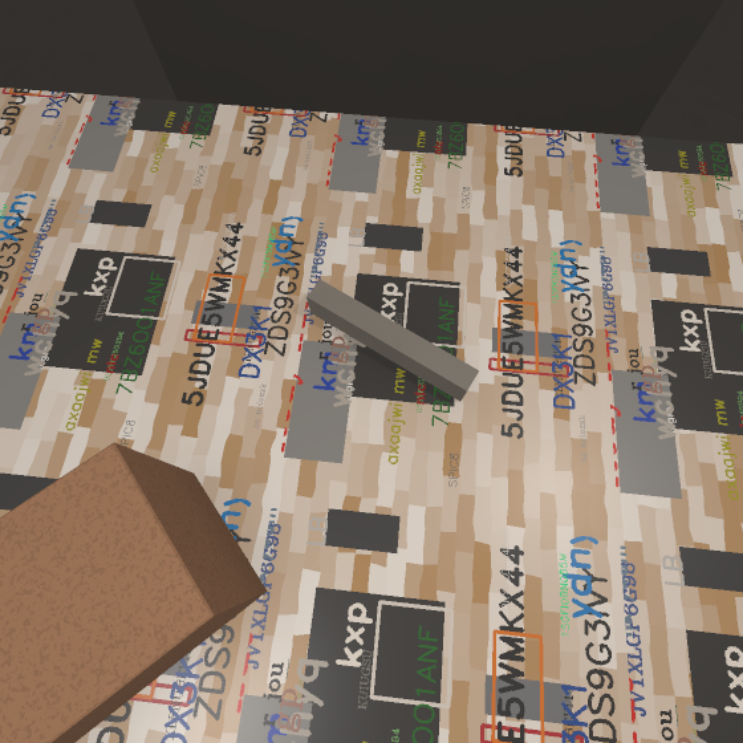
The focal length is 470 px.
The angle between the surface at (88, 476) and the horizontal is 0°.
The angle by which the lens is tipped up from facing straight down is 20°.
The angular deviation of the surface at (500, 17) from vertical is 0°.
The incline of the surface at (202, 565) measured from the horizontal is 90°.
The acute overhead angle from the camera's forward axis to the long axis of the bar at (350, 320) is 57°.
